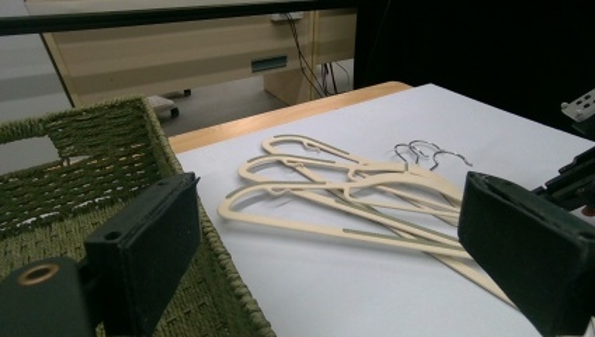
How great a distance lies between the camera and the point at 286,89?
6.684 ft

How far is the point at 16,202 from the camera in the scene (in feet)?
0.985

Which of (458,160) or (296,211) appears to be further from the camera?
(458,160)

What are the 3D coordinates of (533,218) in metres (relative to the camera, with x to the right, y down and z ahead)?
(0.054, 0.011, 0.069)

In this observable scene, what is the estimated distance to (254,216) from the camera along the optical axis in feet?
1.100

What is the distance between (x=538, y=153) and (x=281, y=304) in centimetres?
45.8

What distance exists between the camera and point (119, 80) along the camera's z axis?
4.205 ft

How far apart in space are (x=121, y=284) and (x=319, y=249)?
0.852 feet

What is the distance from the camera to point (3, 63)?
1.030 metres

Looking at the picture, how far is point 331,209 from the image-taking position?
35.6cm

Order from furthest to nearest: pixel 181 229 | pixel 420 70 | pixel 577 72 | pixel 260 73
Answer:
pixel 260 73, pixel 420 70, pixel 577 72, pixel 181 229

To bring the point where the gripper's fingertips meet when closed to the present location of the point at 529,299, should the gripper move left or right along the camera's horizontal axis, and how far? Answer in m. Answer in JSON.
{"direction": "right", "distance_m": 0.046}

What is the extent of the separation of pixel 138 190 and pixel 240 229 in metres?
0.144

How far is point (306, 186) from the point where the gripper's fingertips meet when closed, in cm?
27.4

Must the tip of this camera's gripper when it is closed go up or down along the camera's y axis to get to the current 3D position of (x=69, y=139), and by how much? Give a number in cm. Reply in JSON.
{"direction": "up", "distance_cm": 3.6}

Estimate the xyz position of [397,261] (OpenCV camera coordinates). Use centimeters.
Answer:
(9.7, 9.1, 29.6)

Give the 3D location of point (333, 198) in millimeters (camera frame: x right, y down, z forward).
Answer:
(43, 36, 371)

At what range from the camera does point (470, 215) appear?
8.9cm

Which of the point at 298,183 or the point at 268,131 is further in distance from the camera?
the point at 268,131

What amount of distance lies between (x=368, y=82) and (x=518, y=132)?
1144 mm

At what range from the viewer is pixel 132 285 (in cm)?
6.1

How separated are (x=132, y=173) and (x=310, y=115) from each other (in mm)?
350

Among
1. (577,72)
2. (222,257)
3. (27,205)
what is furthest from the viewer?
(577,72)

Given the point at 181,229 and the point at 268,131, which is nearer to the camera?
the point at 181,229

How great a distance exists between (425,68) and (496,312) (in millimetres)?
1251

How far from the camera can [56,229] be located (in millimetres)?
316

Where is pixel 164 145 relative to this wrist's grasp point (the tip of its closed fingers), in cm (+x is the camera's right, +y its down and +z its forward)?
(-11.4, -2.6, 12.5)
